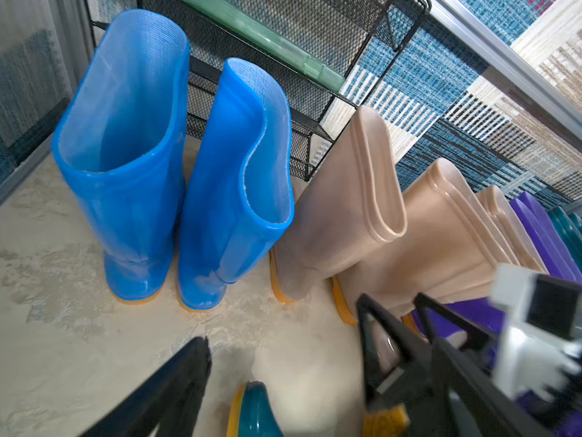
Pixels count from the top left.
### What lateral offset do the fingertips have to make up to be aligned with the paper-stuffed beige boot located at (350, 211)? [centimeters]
right: 2.8 cm

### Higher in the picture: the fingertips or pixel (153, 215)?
pixel (153, 215)

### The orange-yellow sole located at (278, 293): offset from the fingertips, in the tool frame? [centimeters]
left: 6.9 cm / down: 19.7 cm / forward: 23.2 cm

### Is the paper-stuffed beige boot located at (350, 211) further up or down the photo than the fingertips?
up

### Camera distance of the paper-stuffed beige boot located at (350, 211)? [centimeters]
23.3 cm

